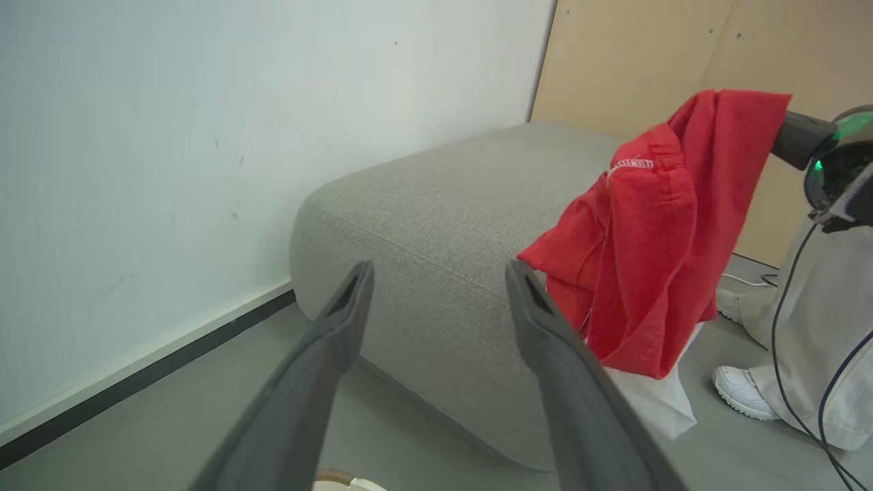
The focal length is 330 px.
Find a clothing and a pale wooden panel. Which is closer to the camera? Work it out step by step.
Clothing: pixel (655, 231), depth ≈ 20.5 cm
Pale wooden panel: pixel (648, 54), depth ≈ 99.2 cm
Depths: 20.5 < 99.2
Closer to the camera: clothing
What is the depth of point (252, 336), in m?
0.65
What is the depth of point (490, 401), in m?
0.41
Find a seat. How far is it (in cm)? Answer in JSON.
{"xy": [423, 204], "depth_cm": 49.0}
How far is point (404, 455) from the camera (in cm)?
50.8
